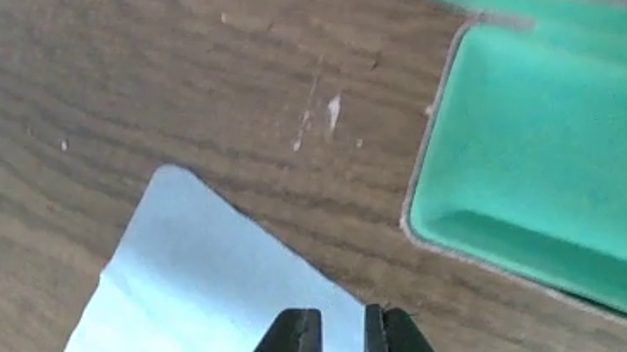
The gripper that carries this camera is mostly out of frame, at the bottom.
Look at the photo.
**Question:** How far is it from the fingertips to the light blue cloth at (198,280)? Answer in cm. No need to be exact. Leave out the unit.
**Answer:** 16

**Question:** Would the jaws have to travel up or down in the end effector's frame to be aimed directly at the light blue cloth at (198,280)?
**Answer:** down

